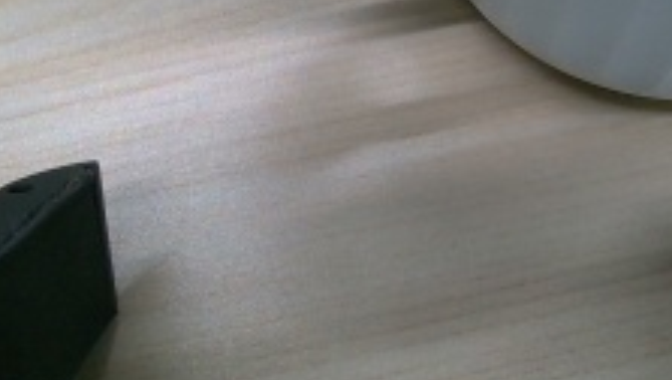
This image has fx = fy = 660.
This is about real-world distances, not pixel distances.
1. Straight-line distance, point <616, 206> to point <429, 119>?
distance from point <616, 206> to point <429, 119> is roughly 3.4 cm
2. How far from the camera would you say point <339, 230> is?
The distance from the camera to point <339, 230> comes out to 10.4 cm.
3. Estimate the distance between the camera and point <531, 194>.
The distance between the lens and point <531, 194> is 10.5 cm.
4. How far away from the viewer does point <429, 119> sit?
The picture puts point <429, 119> at a depth of 11.1 cm.
